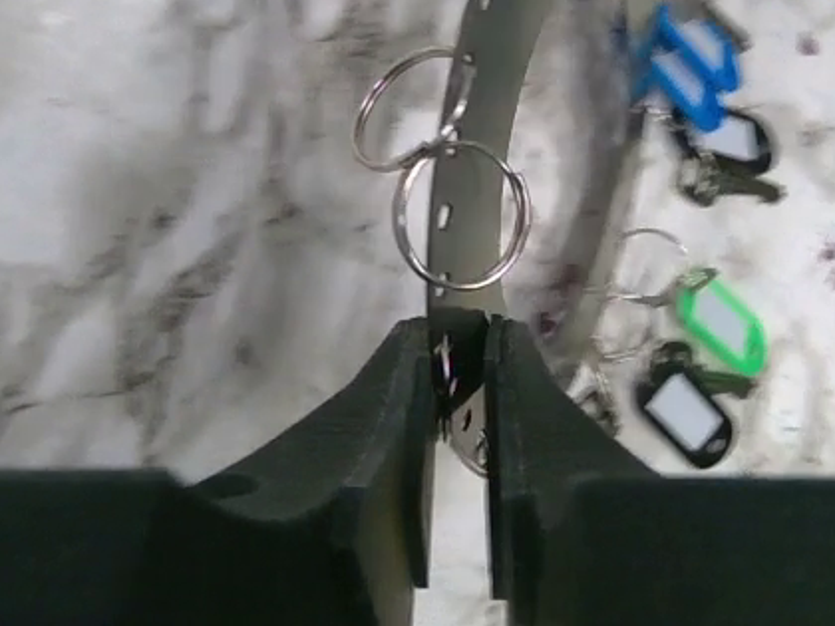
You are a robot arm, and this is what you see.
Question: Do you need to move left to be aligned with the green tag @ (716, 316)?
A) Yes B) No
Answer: B

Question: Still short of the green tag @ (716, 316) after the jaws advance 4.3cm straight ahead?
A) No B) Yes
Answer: B

